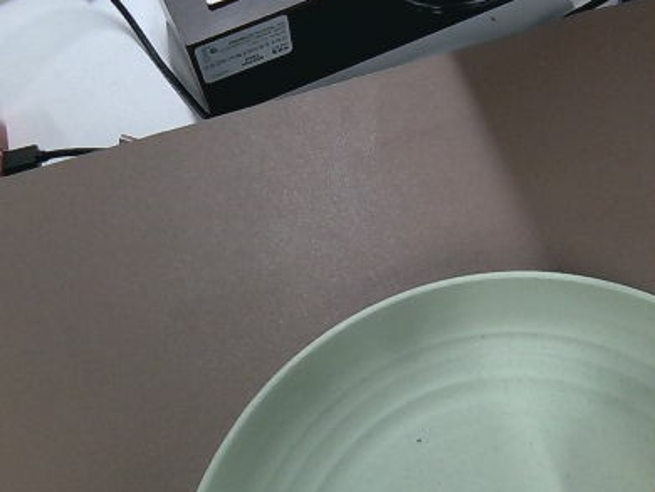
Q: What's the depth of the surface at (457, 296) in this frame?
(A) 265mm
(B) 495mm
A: A
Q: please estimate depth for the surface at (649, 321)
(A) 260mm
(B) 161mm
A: A
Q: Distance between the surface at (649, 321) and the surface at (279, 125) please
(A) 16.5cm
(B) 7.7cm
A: A
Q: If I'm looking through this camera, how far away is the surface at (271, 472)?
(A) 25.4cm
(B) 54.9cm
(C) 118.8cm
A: A
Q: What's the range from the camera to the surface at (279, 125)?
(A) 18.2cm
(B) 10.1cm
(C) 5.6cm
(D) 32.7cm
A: D
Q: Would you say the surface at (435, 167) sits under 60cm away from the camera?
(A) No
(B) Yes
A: B
